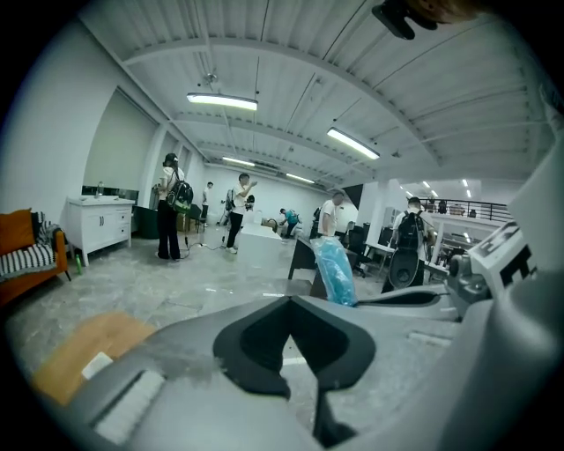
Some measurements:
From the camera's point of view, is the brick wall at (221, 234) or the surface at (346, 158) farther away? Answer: Not found.
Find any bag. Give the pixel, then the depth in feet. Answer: (335, 271), 0.5 feet
